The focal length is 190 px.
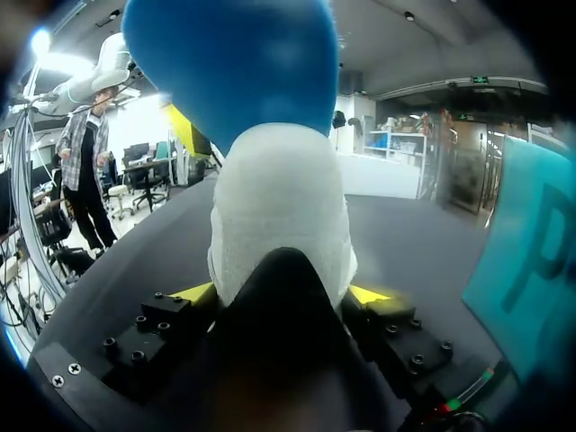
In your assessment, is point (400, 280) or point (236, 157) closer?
point (236, 157)

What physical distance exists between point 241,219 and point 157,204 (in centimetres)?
217.2

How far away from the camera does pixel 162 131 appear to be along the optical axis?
11.592 feet

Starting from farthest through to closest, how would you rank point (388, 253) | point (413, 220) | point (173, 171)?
point (173, 171) → point (413, 220) → point (388, 253)

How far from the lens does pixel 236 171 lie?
0.071 metres

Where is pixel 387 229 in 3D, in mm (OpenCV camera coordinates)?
(164, 18, 263)

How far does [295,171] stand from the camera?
71mm

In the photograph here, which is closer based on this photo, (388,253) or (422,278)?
(422,278)

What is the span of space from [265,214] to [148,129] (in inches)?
199.23

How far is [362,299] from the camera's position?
86 mm

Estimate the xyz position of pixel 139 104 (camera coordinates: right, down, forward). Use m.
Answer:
(-3.342, -2.677, 2.923)

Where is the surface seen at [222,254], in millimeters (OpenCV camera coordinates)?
(-25, 15, 78)

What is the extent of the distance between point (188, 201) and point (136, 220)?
253.3 centimetres

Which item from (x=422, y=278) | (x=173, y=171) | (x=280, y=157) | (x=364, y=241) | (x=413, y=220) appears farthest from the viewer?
(x=173, y=171)

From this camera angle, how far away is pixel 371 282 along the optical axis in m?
0.154

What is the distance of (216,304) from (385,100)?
5.831m

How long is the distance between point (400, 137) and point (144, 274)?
4314 mm

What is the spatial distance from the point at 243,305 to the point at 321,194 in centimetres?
5.3

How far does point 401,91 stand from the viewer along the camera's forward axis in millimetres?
3036

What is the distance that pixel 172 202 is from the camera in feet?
1.191

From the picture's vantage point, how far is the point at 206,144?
94 millimetres

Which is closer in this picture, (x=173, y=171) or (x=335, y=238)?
(x=335, y=238)

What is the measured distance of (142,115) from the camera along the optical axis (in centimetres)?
311.7
